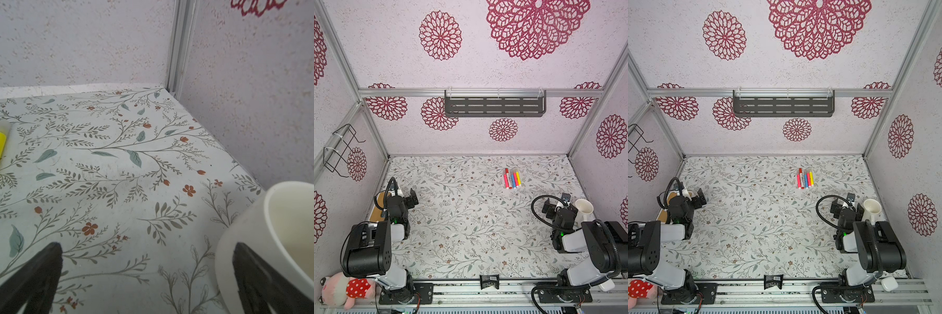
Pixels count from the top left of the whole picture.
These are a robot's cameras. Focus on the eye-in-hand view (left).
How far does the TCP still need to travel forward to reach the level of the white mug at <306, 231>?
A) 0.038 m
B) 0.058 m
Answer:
A)
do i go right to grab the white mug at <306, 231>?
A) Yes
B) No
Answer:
A)
